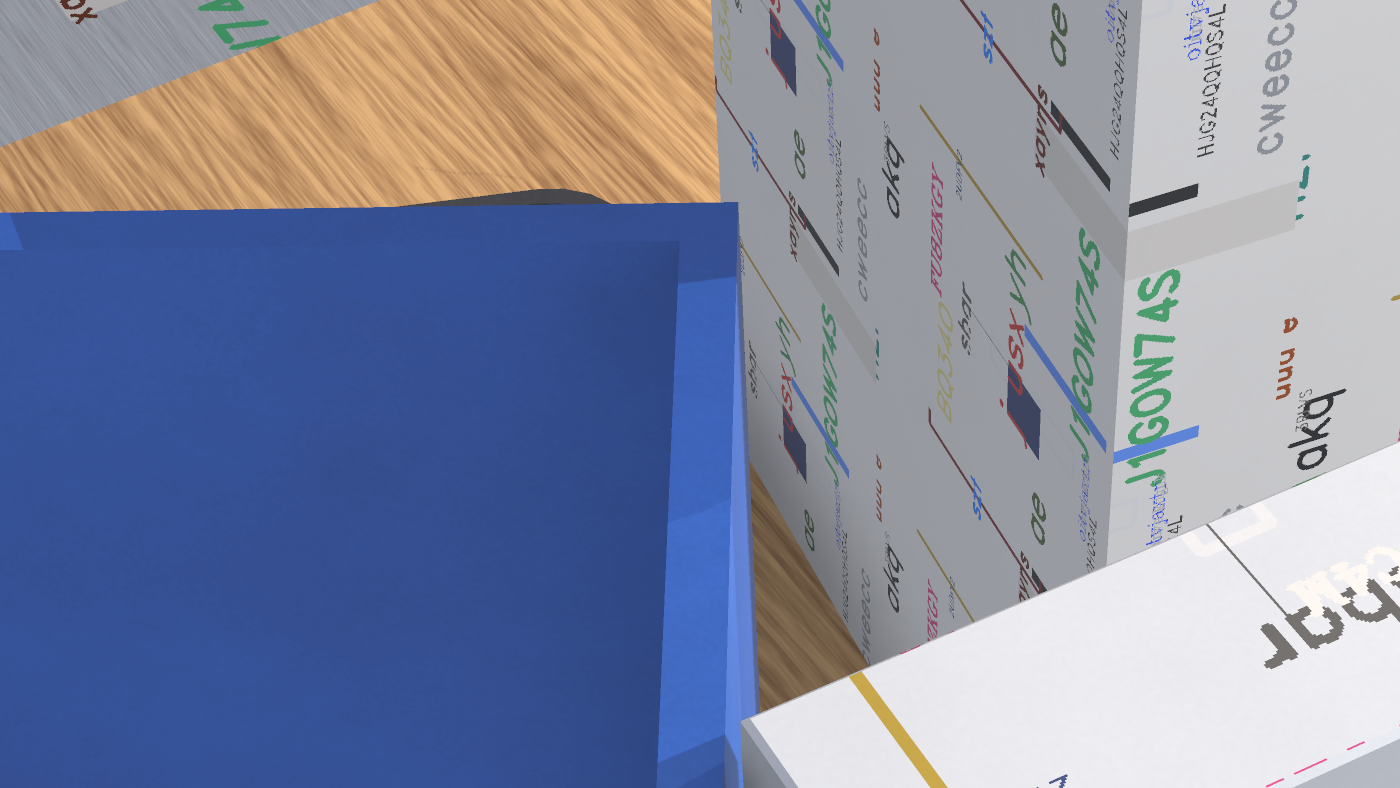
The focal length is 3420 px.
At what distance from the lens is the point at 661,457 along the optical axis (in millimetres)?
451

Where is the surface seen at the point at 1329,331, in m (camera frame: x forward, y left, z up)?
(0.451, -0.083, 0.008)

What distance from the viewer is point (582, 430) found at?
1.469 feet

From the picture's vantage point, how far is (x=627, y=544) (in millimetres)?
463

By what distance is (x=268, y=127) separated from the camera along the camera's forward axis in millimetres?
709

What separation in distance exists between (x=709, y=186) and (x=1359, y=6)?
0.29 meters

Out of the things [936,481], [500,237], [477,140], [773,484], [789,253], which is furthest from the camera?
[477,140]

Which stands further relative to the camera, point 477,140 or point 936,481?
point 477,140

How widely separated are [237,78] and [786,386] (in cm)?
18.2

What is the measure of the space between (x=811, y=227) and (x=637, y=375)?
4.61 inches

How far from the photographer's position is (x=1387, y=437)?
0.47 meters

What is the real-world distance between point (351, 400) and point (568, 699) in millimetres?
65

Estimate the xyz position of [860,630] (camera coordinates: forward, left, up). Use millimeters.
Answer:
(595, -28, -41)

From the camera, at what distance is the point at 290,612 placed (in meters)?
0.47

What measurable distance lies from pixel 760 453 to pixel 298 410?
0.19 m

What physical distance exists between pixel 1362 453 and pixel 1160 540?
0.102 ft

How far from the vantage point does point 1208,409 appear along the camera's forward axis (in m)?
0.45

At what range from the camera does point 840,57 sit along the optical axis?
20.15 inches

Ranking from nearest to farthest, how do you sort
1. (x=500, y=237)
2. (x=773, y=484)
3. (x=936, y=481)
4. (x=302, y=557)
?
(x=500, y=237) → (x=302, y=557) → (x=936, y=481) → (x=773, y=484)

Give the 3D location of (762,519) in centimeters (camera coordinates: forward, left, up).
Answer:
(62.3, -1.1, -2.3)

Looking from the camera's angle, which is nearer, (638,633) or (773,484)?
(638,633)

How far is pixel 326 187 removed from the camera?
695mm

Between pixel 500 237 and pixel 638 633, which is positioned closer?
pixel 500 237
